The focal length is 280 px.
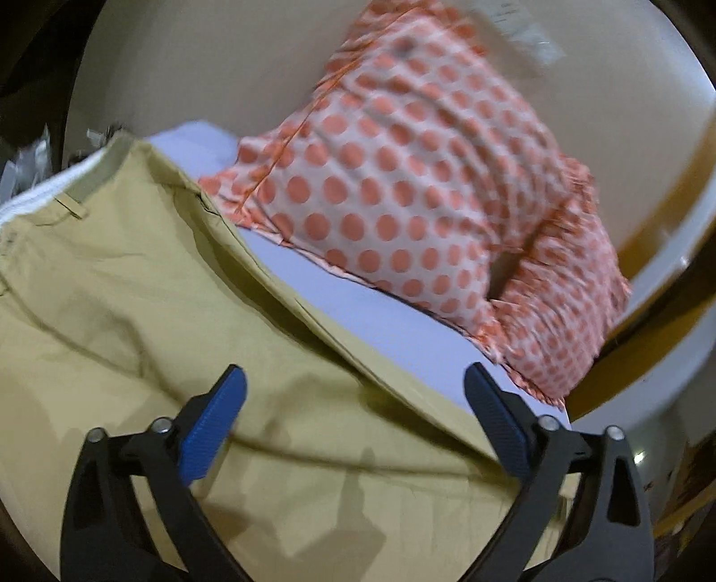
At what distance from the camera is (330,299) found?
0.940 feet

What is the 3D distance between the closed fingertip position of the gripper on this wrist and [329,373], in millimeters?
83

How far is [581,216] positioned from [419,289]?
16.29 inches

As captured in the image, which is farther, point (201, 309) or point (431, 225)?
point (431, 225)

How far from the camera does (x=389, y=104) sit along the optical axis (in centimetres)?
27.6

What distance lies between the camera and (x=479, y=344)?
17.40 inches

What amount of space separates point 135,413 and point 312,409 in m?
0.116

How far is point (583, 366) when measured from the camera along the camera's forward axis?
0.470m

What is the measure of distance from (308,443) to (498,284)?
1.722ft

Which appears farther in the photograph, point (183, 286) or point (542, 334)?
point (542, 334)

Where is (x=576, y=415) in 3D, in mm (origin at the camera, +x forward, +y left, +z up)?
(1281, -1489, -832)

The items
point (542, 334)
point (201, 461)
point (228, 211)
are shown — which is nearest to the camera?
point (201, 461)

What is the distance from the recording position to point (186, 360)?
126 mm

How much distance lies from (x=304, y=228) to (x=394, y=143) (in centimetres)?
14.7

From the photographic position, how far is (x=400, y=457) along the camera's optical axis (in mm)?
185

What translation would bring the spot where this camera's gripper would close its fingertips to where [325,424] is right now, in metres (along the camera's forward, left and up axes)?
(0.039, 0.021, -0.053)

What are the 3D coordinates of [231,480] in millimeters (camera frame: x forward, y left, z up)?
(121, 74, -109)

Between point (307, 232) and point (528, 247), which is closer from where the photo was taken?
point (307, 232)

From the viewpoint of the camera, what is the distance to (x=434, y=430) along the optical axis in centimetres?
23.5

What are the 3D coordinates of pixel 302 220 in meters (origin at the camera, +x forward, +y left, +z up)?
(0.286, 0.059, 0.078)

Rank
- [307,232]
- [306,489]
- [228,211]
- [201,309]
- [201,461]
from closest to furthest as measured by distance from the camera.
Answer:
1. [201,461]
2. [306,489]
3. [201,309]
4. [228,211]
5. [307,232]

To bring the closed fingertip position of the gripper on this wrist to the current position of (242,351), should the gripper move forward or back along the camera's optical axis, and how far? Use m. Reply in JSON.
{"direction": "forward", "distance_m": 0.038}

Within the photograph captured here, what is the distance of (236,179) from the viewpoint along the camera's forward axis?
0.922 feet

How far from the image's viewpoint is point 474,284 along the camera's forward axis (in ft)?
1.280

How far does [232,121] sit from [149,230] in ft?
1.102

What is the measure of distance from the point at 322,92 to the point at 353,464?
0.412m

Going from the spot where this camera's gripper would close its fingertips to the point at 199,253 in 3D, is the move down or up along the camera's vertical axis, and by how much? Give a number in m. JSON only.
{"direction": "up", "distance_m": 0.068}
